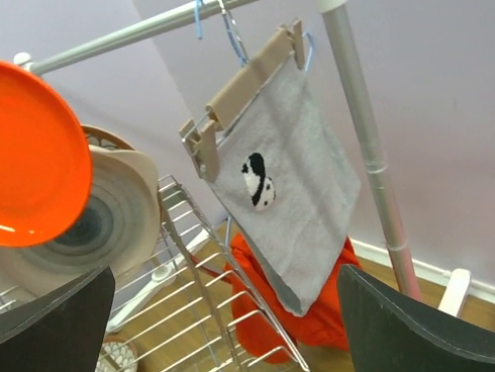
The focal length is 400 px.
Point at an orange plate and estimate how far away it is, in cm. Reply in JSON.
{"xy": [17, 186], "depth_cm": 33.6}
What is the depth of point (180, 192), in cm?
46.8
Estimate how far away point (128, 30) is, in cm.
47.7
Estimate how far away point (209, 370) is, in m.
0.739
